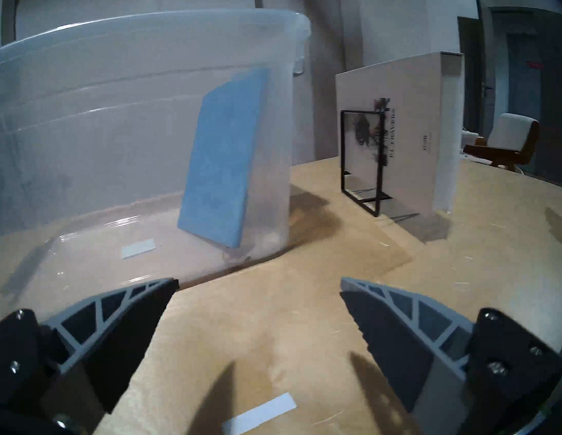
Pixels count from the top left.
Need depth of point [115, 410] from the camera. about 13.1 cm
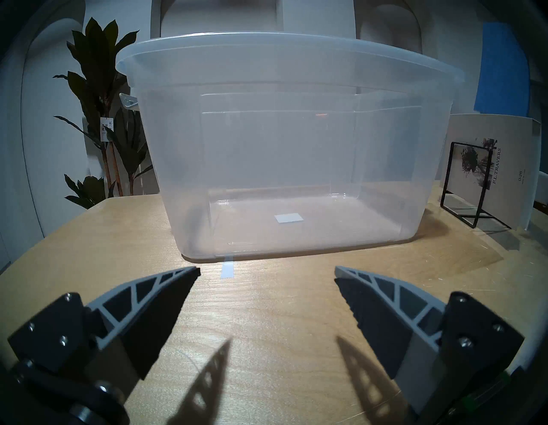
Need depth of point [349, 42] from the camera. about 15.7 cm
